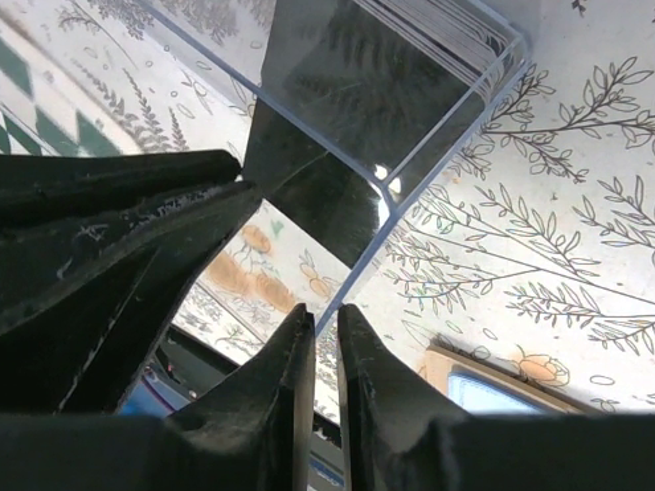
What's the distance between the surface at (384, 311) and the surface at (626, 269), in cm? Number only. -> 11
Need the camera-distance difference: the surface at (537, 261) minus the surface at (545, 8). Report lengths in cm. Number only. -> 5
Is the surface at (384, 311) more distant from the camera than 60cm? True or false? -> false
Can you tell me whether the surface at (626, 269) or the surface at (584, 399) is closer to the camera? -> surface at (626, 269)
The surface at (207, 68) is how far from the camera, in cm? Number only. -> 21
